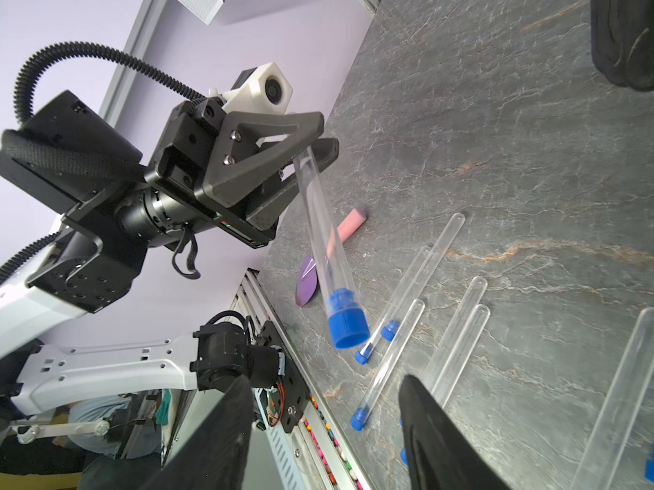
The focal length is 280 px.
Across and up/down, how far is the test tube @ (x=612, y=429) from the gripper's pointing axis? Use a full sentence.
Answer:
The sideways and vertical offset from the gripper's axis to the test tube @ (x=612, y=429) is 19.0 cm right and 9.9 cm down.
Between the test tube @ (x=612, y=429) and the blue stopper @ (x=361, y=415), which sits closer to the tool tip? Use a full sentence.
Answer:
The jaws are nearer to one of the test tube @ (x=612, y=429) and the blue stopper @ (x=361, y=415), namely the test tube.
